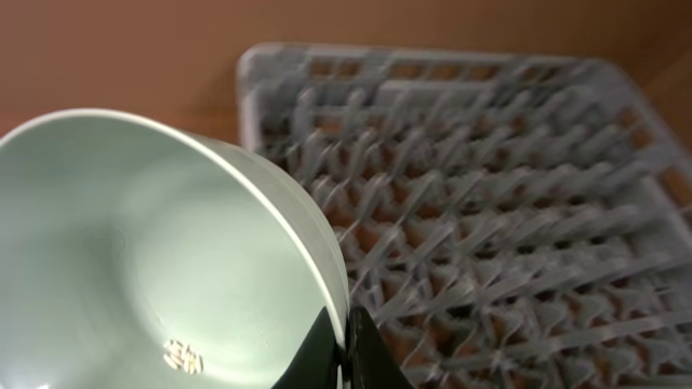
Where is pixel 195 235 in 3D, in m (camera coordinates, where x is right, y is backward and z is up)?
(-0.057, -0.135, -0.016)

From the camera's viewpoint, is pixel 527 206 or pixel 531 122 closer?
pixel 527 206

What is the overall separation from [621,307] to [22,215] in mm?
512

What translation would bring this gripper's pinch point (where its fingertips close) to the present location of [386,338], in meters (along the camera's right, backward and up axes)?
(0.042, -0.234, -0.102)

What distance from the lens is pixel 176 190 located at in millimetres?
128

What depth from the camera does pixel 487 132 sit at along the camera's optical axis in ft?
1.500

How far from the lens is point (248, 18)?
0.337m

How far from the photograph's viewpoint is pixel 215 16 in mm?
330

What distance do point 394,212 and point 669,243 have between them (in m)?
0.329

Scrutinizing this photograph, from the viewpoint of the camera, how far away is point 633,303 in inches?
15.27

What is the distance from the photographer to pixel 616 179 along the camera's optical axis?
442 mm

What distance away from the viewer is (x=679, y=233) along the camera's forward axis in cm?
39.9

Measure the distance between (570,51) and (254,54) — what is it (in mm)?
397

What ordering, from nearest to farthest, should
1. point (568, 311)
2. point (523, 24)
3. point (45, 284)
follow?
point (45, 284) < point (568, 311) < point (523, 24)

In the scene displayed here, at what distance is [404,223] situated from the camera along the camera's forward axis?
15.27 inches

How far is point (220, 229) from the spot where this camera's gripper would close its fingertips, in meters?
0.064

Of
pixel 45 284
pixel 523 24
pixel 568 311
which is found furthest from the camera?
pixel 523 24

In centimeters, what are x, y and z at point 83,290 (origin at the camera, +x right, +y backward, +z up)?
(-9.5, -12.7, -3.5)

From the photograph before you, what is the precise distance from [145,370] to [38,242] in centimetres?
6.0

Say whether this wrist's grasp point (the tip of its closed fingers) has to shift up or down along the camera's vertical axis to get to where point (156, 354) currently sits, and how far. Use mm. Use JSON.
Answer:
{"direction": "down", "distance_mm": 28}

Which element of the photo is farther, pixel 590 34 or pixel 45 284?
pixel 590 34

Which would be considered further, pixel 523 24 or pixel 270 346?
pixel 523 24

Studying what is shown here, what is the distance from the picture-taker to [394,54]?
0.394 meters

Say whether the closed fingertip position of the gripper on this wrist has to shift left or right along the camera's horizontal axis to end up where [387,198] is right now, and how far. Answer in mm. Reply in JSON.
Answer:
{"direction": "right", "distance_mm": 50}

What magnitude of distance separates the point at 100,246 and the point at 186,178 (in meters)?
0.043

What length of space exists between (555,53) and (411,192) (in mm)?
273

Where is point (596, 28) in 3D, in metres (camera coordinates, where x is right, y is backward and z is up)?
(0.308, -0.421, 0.200)
